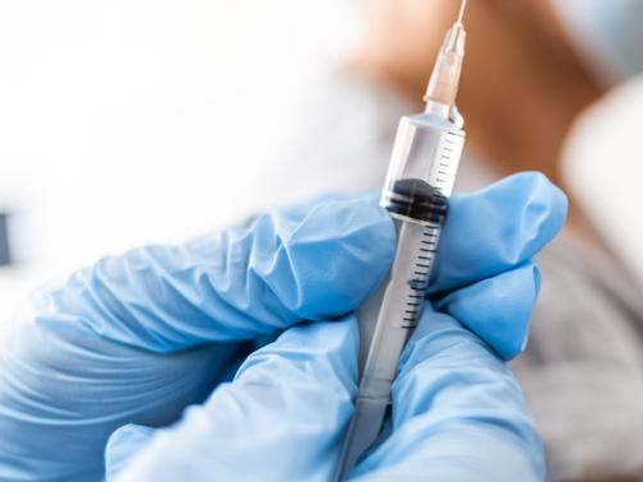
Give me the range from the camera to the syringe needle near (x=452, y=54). 25.7 centimetres
